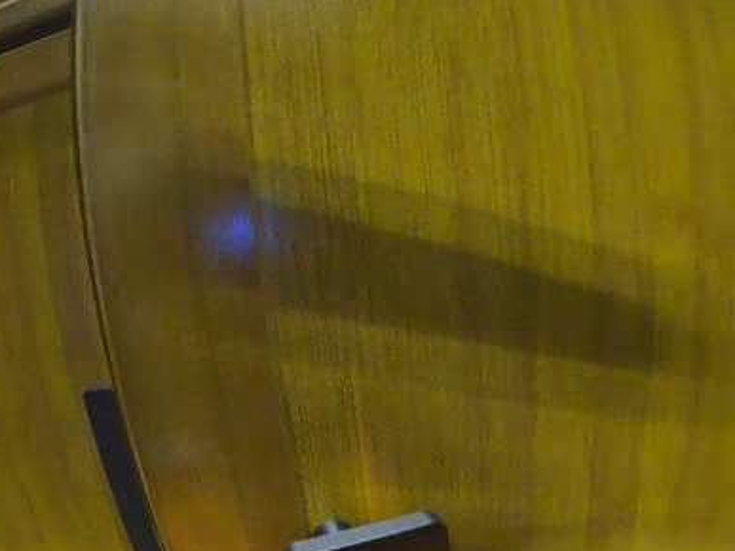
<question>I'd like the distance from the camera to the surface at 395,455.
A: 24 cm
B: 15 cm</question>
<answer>B: 15 cm</answer>
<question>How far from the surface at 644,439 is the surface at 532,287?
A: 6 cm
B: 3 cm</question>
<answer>A: 6 cm</answer>
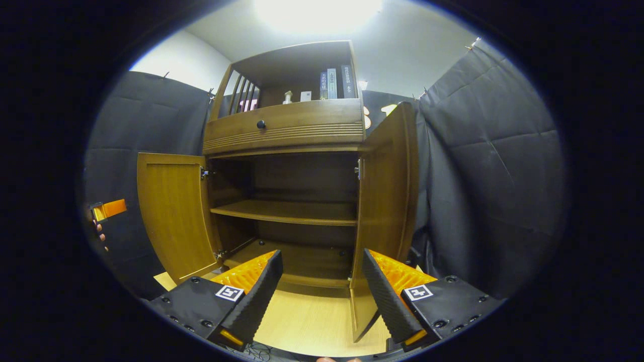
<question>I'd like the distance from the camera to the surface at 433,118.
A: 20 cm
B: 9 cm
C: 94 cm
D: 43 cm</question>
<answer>C: 94 cm</answer>
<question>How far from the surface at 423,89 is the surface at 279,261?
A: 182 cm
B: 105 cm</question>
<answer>A: 182 cm</answer>
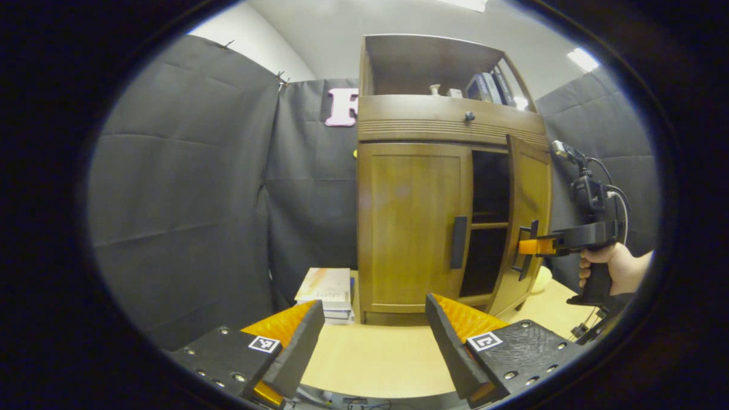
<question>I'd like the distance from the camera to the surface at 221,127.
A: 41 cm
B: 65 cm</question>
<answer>B: 65 cm</answer>
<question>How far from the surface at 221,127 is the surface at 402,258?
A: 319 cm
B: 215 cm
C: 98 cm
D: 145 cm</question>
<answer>C: 98 cm</answer>
